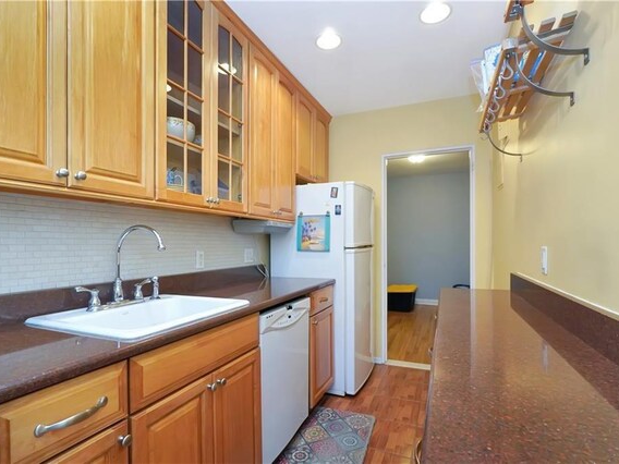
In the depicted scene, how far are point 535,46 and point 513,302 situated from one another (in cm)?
103

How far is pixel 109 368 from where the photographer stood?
2.79 feet

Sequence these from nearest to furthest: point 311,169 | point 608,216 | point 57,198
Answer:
point 608,216, point 57,198, point 311,169

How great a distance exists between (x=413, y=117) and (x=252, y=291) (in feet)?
7.22

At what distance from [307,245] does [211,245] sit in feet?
2.53

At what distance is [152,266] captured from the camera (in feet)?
5.48

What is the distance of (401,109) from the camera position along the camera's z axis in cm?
301

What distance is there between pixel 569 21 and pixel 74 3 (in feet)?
5.15

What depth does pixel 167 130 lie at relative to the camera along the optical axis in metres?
1.43

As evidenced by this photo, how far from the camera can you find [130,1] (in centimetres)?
124

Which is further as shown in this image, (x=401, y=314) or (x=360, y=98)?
(x=401, y=314)

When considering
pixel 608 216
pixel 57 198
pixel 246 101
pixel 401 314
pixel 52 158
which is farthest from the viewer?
pixel 401 314

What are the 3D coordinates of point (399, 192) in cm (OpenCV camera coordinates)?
(161, -71, 577)

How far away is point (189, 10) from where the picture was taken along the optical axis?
1552mm

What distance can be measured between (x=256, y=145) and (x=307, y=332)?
1.25m

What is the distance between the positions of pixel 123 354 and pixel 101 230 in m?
0.78

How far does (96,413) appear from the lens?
32.2 inches

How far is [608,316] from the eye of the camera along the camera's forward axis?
77 centimetres

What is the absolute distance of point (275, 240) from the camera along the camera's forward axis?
2684 mm

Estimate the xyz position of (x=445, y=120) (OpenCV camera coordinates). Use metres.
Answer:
(1.20, -0.99, 2.85)

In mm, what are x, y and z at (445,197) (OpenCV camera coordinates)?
(2288, -581, 5453)

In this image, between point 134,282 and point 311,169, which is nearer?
point 134,282

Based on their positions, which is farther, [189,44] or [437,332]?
[189,44]
